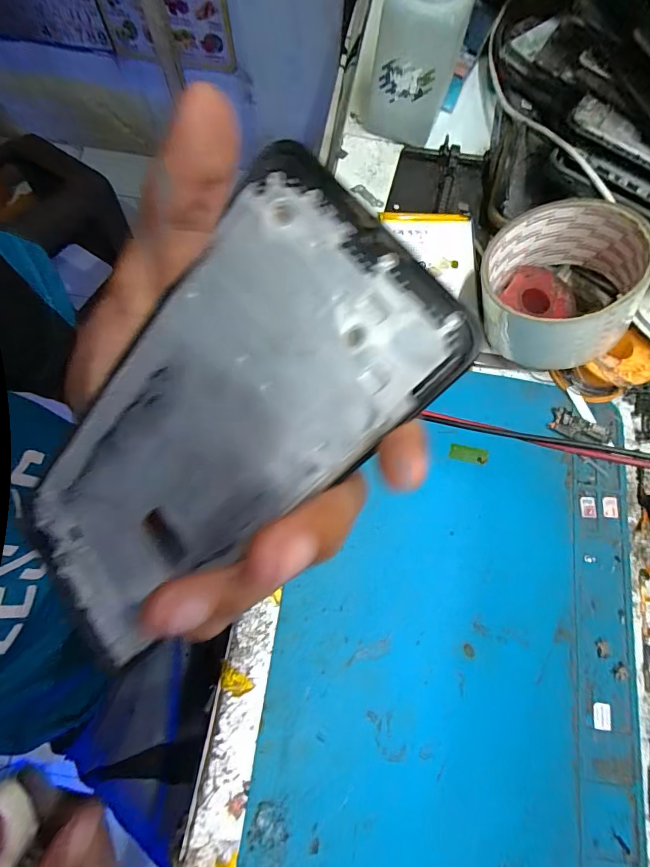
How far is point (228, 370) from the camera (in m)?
0.114
